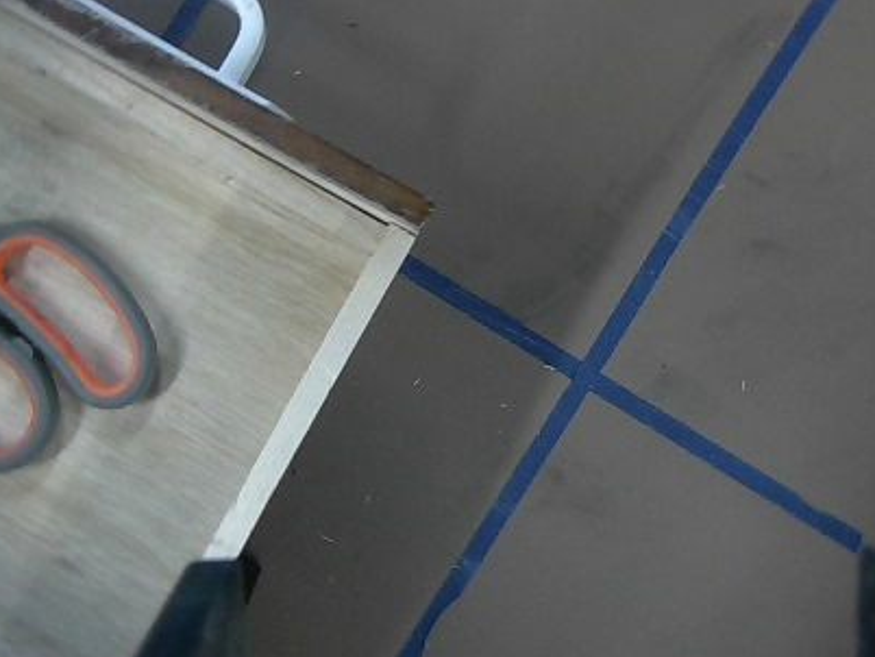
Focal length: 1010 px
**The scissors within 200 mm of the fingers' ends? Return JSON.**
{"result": false}

